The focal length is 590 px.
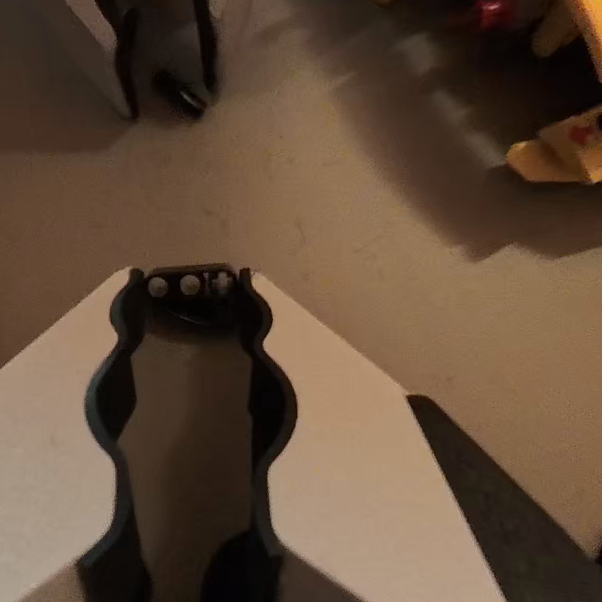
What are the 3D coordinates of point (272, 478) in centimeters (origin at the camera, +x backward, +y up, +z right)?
(-7.9, -2.4, -0.5)

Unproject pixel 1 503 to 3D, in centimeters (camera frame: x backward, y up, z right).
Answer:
(-6.9, -2.6, -3.9)

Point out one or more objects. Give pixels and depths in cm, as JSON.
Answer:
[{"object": "short black beam", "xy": [191, 285], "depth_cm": 14.0}]

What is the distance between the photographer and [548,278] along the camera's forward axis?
16.6 cm

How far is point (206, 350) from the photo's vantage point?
15.0 centimetres

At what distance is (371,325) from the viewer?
0.16 metres

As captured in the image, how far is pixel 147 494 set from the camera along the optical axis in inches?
5.46

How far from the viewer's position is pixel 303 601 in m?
0.07

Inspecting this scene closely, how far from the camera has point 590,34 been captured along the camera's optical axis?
13.1cm

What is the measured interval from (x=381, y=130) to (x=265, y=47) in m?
0.04

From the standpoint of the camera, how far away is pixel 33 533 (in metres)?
0.07

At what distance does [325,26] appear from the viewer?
17.8 cm
